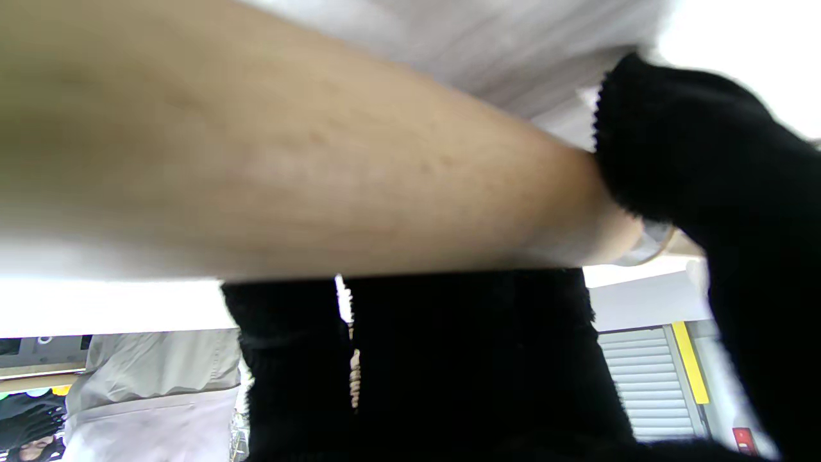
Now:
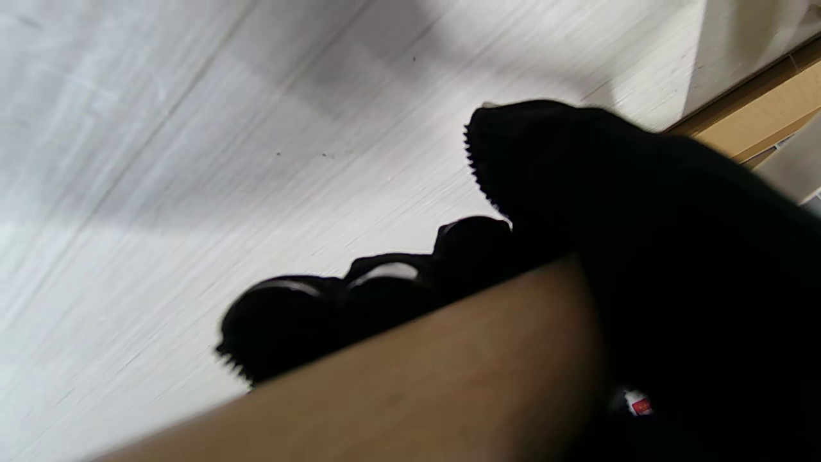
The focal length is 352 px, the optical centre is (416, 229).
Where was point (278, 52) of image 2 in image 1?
out of view
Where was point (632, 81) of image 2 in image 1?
out of view
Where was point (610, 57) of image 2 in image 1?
out of view
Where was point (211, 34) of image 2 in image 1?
out of view
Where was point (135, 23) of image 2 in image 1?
out of view
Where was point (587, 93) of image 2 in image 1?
out of view
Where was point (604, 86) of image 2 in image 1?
out of view
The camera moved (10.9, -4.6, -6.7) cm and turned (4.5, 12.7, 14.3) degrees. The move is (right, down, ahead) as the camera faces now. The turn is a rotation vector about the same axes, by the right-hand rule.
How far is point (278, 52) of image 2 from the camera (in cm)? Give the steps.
In image 1: out of view, so can't triangulate
Estimated depth: about 8.8 cm
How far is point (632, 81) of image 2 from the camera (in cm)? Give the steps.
In image 1: out of view, so can't triangulate
Estimated depth: about 15.7 cm
